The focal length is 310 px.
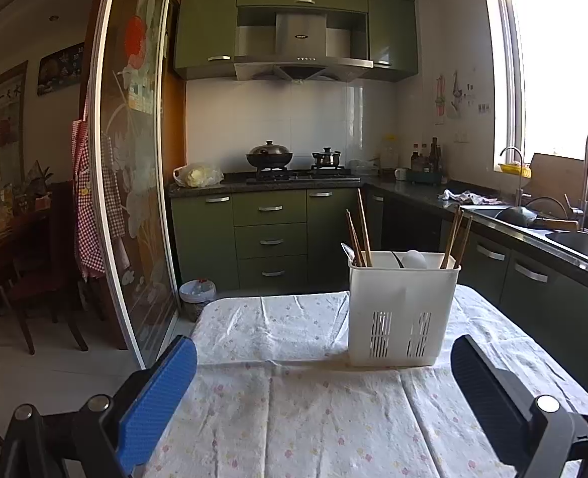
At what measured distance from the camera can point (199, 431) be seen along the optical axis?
0.304 metres

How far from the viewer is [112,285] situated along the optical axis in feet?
3.439

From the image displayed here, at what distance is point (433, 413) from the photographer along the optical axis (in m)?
0.309

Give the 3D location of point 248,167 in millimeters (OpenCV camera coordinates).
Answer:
(-371, -572, 2408)

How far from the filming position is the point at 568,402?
25.3cm

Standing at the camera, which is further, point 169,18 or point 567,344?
point 169,18

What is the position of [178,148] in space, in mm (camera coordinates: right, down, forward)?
(-877, -679, 2146)

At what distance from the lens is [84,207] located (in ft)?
3.955

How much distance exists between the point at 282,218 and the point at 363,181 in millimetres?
594

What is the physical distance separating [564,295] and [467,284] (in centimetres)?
45.2

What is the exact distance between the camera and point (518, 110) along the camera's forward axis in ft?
4.326

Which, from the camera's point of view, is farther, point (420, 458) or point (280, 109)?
point (280, 109)

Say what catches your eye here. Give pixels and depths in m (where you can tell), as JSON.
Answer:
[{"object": "floral white cloth", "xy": [325, 452], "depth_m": 0.275}, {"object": "white plastic utensil holder", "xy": [401, 311], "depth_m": 0.374}, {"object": "glass sliding door", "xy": [124, 175]}]

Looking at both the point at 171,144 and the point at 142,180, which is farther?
the point at 171,144

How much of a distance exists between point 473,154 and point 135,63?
1.958m

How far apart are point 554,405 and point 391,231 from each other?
1666mm

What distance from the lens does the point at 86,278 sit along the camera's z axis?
1339 mm

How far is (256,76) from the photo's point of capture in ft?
6.946
